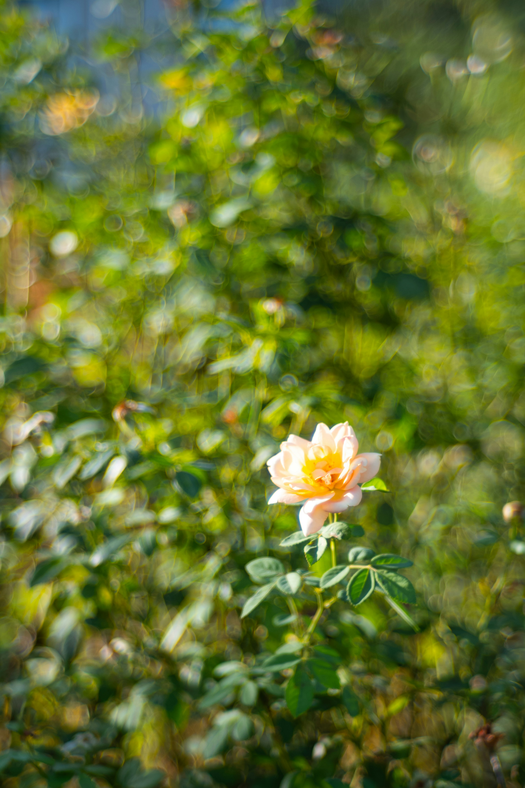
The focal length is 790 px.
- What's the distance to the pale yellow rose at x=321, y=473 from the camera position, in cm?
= 55.7
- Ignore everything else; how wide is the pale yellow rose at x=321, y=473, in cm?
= 7.4
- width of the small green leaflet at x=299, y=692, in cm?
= 2.1
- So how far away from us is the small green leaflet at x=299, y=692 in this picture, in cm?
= 62.2
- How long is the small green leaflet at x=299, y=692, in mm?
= 40
